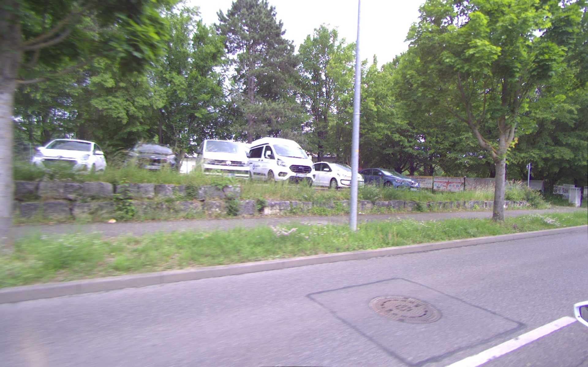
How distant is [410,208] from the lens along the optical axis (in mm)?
13889

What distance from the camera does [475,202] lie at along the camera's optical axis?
1660 cm

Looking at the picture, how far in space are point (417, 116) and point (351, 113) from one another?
5.82m

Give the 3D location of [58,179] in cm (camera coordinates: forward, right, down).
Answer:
(833, -656, -17)

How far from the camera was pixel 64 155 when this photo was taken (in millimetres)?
9731

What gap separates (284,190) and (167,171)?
413cm

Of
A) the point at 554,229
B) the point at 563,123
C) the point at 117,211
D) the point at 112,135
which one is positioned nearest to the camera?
the point at 117,211

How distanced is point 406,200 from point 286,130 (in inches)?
573

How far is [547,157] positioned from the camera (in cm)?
2375

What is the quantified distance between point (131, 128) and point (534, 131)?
33.6 m

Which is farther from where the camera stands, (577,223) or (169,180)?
(577,223)

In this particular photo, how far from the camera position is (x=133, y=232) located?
21.3 ft

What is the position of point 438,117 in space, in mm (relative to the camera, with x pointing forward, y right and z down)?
(12599, 5938, -2727)

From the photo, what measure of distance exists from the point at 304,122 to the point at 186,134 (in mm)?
13036

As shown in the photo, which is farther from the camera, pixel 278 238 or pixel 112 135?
pixel 112 135

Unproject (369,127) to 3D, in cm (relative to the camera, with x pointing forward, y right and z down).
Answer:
(3158, 771, -587)

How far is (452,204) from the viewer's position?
15668mm

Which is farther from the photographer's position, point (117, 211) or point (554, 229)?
point (554, 229)

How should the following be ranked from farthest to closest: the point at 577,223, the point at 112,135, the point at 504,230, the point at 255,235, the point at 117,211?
the point at 112,135 > the point at 577,223 > the point at 504,230 > the point at 117,211 > the point at 255,235

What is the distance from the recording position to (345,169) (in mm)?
14529

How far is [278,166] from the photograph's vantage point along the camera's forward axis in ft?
40.9

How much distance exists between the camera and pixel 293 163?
12735mm

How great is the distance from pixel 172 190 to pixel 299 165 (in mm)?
5216
